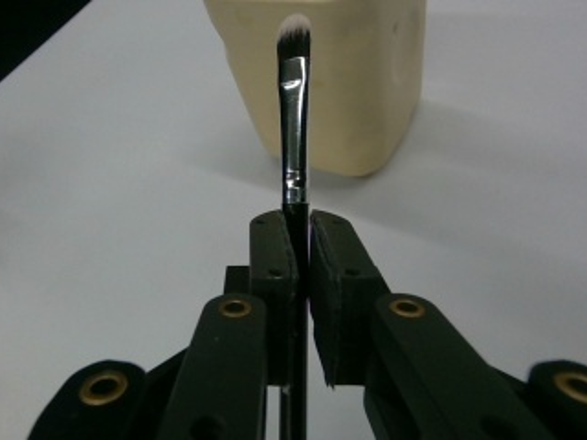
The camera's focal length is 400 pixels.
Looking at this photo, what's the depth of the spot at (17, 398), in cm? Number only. 20.3
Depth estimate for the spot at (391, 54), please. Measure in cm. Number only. 17.7
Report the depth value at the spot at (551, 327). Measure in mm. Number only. 167
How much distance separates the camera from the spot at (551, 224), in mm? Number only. 191
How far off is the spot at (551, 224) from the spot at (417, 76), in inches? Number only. 3.9
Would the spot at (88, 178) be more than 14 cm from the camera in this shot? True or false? True.
